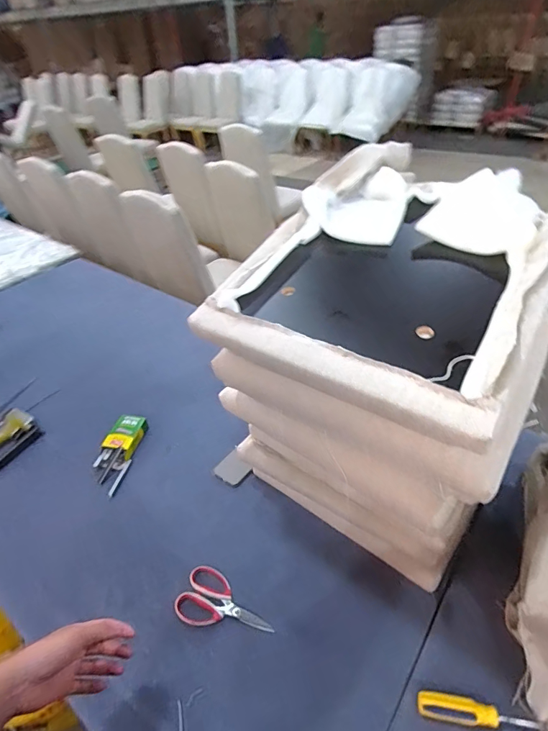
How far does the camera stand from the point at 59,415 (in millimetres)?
1218

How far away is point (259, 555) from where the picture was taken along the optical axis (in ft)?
2.832

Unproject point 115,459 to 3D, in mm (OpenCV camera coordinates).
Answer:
(-414, 245, 1054)

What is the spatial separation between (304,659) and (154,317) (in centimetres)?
129.5

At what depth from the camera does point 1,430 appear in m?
1.129

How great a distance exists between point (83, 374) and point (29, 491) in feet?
1.591

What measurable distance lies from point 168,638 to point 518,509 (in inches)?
30.00

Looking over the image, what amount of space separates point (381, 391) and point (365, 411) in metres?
0.056

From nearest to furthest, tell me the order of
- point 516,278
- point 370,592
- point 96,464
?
point 516,278 < point 370,592 < point 96,464

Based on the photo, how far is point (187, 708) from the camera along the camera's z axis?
660 mm

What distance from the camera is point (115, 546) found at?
915 mm

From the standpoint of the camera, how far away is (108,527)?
0.950m

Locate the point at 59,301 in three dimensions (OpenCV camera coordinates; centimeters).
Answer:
(-97.6, -29.3, 183.6)

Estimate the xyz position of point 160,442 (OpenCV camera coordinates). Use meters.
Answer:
(-0.308, 0.209, 1.099)

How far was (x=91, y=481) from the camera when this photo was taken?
40.54 inches

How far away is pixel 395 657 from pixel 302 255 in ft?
2.316

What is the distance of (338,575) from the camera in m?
0.802

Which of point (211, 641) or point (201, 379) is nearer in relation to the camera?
point (211, 641)

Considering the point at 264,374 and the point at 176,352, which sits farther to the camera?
the point at 176,352

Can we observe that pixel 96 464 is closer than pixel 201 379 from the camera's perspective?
Yes

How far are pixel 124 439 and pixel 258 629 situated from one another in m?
0.577

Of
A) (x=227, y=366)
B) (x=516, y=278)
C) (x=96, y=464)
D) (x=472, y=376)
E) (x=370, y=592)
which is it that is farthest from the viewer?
(x=96, y=464)

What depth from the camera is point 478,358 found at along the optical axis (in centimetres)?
48.1
